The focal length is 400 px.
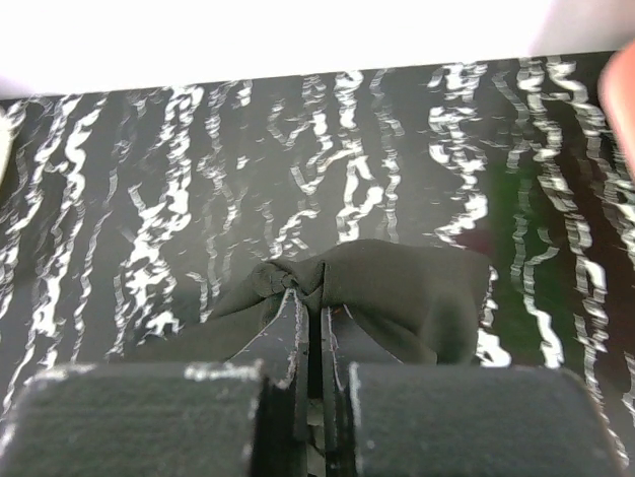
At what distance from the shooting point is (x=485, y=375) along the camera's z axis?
0.110ft

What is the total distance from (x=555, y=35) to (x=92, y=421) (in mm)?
576

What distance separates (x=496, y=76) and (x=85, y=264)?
1.720ft

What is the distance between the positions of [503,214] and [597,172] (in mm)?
115

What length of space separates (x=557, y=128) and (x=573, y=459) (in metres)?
0.50

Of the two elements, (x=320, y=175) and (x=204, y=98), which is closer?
(x=320, y=175)

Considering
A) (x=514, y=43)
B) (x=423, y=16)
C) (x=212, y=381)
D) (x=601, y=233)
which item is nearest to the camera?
(x=212, y=381)

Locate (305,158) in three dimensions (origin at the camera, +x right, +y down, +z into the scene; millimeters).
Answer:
(-13, -91, 459)

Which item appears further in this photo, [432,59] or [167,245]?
[432,59]

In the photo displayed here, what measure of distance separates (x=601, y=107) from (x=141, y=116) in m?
0.55

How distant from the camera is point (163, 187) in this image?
1.520 ft

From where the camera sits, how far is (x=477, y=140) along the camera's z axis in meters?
0.45

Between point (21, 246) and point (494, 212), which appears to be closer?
point (494, 212)

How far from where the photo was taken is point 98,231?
17.66 inches

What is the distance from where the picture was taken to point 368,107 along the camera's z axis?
48.0 centimetres

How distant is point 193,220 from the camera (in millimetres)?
441

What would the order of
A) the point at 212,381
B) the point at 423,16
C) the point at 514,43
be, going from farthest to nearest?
1. the point at 514,43
2. the point at 423,16
3. the point at 212,381

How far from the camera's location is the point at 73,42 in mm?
467

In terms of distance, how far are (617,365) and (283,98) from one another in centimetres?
44.6

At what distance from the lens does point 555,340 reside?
352 mm

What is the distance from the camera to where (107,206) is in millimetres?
461

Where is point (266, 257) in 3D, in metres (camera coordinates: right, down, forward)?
(-0.053, 0.020, 0.414)

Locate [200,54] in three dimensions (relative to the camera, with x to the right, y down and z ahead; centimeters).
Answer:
(-14.3, -22.5, 48.5)
